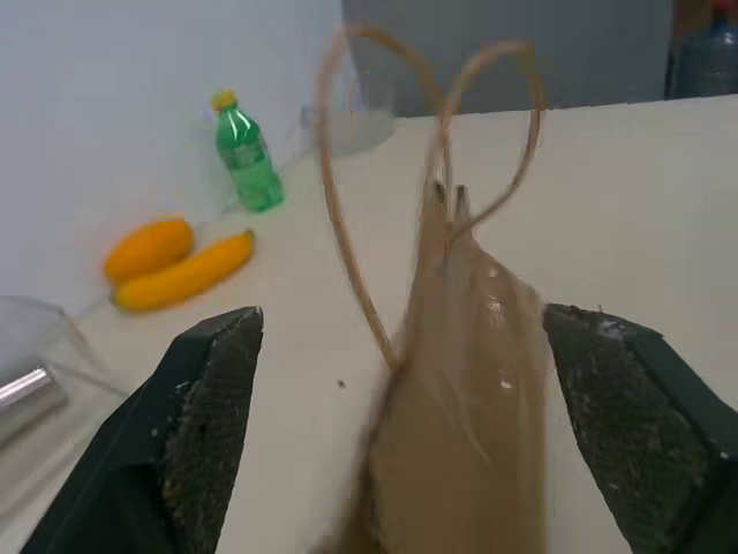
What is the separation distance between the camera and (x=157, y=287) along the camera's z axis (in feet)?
1.60

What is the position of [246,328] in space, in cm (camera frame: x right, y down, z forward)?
(-2.5, 1.0, 9.4)

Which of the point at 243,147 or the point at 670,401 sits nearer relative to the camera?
the point at 670,401

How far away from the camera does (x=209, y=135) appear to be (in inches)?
24.96

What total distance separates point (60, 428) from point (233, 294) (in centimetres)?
19.1

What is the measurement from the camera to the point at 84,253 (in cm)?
51.8

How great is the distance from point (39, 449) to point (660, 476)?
44.0 cm

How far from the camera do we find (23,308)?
472 millimetres

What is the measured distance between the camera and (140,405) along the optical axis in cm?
6.4

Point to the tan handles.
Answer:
(442,140)

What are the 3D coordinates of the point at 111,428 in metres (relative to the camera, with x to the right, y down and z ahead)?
(-0.035, 0.020, 0.062)

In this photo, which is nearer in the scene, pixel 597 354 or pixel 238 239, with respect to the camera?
pixel 597 354

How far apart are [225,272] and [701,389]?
49.2 centimetres

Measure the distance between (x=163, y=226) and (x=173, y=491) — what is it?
55.0 centimetres

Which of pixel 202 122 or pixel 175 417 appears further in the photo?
pixel 202 122

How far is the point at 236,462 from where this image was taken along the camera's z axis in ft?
0.28

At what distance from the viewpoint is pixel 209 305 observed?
480 millimetres

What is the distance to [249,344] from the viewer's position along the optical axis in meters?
0.10
